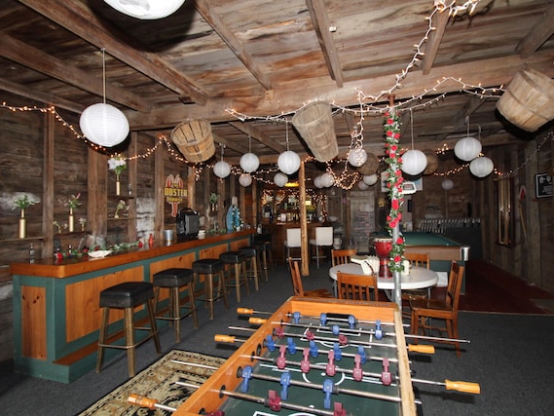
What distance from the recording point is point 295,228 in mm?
7555

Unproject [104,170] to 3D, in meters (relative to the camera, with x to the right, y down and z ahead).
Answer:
(-2.46, -0.54, 4.30)

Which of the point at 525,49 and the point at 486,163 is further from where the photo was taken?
the point at 486,163

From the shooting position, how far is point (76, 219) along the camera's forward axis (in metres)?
3.94

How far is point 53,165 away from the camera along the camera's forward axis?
11.8 feet

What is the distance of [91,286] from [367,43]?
3.57 metres

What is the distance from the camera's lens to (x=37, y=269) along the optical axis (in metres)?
2.79

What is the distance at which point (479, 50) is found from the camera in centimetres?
273

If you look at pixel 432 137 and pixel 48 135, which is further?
pixel 432 137

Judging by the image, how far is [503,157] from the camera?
22.7 ft

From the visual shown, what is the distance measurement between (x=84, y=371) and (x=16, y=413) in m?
0.57

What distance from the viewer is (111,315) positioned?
335 centimetres

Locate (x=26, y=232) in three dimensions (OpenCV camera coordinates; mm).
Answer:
(-2745, 268, 3328)

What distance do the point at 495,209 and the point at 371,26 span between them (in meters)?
7.30

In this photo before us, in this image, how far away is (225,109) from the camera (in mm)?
3667

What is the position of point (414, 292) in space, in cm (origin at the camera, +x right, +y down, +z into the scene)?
(178, 110, 378)

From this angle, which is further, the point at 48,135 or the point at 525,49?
the point at 48,135

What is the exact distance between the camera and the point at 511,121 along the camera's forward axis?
96.9 inches

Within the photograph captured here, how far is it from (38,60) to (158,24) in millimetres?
1236

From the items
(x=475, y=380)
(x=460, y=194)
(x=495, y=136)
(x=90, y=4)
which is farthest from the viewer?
(x=460, y=194)

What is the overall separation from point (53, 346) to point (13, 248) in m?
1.21

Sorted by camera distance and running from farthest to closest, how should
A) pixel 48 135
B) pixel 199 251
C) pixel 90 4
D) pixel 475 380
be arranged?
1. pixel 199 251
2. pixel 48 135
3. pixel 475 380
4. pixel 90 4

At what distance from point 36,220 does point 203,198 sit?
3727 millimetres
